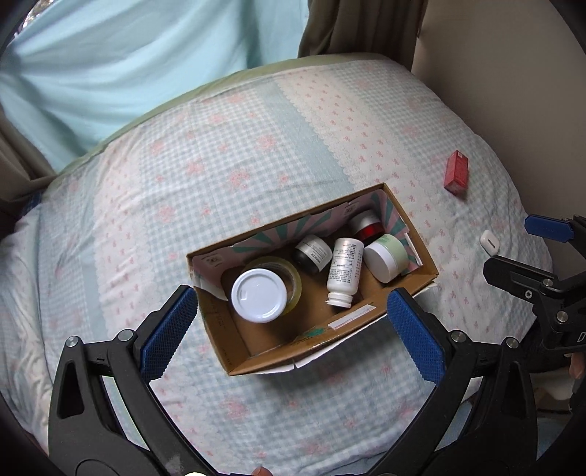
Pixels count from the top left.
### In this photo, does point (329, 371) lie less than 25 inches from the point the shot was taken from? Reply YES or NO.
YES

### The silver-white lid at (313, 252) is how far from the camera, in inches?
12.9 inches

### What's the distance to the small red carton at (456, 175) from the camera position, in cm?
38.9 centimeters

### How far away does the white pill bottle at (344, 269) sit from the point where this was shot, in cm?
32.3 centimeters

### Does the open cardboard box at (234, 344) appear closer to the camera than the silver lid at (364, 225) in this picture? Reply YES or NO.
YES

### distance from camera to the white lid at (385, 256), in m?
0.308 meters

